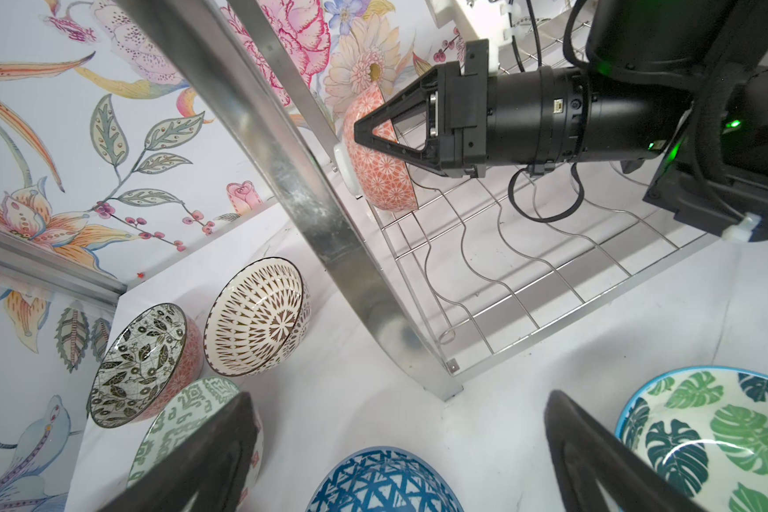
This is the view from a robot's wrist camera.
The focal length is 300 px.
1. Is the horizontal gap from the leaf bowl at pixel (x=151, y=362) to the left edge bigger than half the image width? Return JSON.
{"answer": "no"}
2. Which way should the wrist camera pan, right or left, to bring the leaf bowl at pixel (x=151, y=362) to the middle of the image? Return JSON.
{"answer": "left"}
